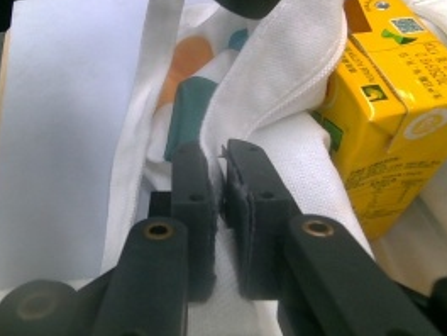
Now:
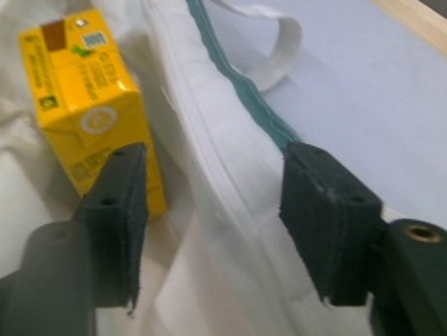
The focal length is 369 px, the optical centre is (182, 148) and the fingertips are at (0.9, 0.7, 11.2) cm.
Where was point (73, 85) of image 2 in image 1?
[402, 76]
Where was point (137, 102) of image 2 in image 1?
out of view
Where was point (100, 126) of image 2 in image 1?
[421, 131]
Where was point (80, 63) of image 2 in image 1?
[400, 51]
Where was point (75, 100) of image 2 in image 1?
[411, 95]
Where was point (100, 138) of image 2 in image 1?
[406, 145]
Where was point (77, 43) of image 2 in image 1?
[386, 27]
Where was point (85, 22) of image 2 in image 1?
[387, 5]
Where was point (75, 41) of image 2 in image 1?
[382, 24]
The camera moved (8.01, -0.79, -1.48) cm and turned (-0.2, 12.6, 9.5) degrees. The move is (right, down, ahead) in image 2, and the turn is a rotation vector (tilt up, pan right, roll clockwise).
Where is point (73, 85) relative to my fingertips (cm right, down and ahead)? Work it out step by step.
Match in image 1: (402, 76)
Lens distortion: small
With the camera's turn undone = (402, 76) rotated by (0.2, -12.6, -9.5) degrees = (291, 56)
Parallax in x = 291 - 73 = 218 px
Pixels from centre = 291 - 182 = 109 px
Depth = (focal length × move right - pixels from centre × move ahead) / parallax = (369 × 8.01 - 109 × (-1.48)) / 218 = (2955.69 - (-161.32)) / 218 = 3117.01 / 218 = 14.3 cm
Right of the camera = (x - centre x) × depth / focal length = (73 - 182) × 14.3 / 369 = -4.2 cm
Down from the camera = (y - centre y) × depth / focal length = (85 - 148) × 14.3 / 369 = -2.4 cm
From the fingertips = (right, down, depth) - fingertips = (-4.2, -2.4, 14.3) - (0.9, 0.7, 11.2) = (-5.1, -3.1, 3.1) cm
Between the fingers? no
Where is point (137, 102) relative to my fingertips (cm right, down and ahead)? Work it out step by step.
Match in image 1: out of view, so can't triangulate
Estimated depth ≈ 14.5 cm
Right of the camera = (x - centre x) × depth / focal length = (137 - 182) × 14.5 / 369 = -1.8 cm
Down from the camera = (y - centre y) × depth / focal length = (102 - 148) × 14.5 / 369 = -1.8 cm
From the fingertips = (right, down, depth) - fingertips = (-1.8, -1.8, 14.5) - (0.9, 0.7, 11.2) = (-2.7, -2.5, 3.3) cm
Between the fingers? no
